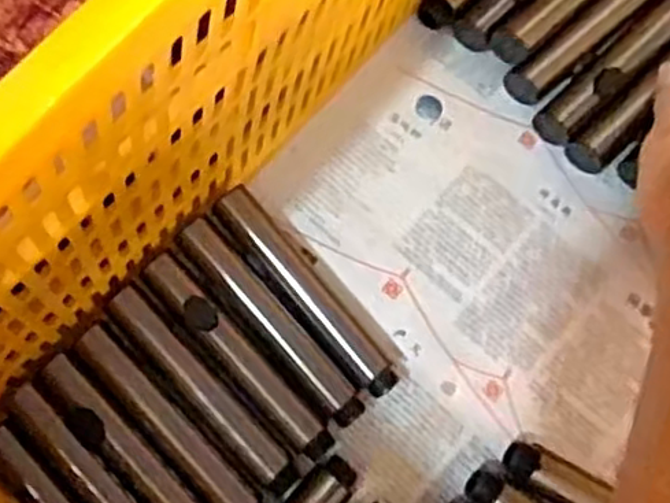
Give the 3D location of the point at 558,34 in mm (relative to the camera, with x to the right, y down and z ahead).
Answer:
(136, -139, 579)

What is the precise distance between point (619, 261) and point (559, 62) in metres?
0.130

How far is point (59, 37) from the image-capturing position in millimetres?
239

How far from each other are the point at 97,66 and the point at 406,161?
0.336m

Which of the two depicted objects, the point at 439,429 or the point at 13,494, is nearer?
the point at 13,494

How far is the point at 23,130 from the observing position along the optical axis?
237mm

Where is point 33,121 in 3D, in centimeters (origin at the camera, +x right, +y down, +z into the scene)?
(-9.0, -3.9, 23.8)

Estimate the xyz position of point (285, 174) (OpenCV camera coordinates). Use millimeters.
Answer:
(-34, -50, 548)

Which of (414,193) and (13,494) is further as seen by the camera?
(414,193)

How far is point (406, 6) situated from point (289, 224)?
6.39 inches

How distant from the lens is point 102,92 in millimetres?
264

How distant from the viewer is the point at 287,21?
381 millimetres

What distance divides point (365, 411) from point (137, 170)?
23.0cm

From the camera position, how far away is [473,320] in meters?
0.553

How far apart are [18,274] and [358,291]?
0.252m

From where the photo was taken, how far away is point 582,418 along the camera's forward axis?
0.552 meters

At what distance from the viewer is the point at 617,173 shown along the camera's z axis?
58.7 centimetres

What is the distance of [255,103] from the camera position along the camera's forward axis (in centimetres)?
45.4

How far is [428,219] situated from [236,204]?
12.2cm

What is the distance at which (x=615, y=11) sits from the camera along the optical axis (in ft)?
1.952

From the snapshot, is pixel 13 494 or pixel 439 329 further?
pixel 439 329
